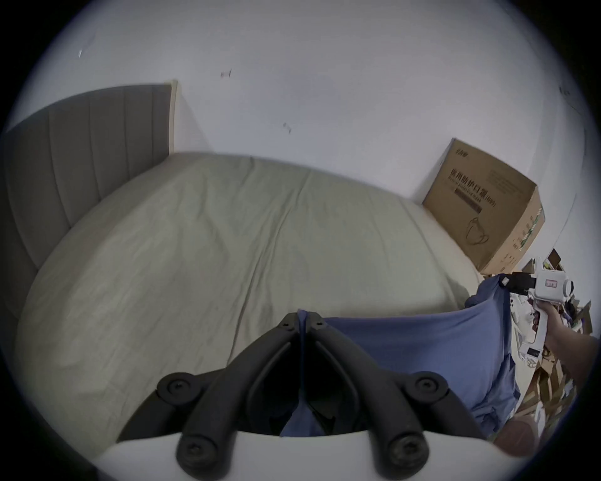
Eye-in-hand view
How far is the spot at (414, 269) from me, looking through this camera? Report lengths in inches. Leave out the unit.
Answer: 15.9
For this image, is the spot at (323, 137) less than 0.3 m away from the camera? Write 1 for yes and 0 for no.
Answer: 0
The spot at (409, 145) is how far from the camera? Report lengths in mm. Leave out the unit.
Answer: 757
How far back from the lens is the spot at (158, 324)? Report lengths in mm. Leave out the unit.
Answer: 175
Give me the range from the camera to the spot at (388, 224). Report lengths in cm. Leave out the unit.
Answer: 56.6
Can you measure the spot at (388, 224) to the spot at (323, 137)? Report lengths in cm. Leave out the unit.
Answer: 51.2
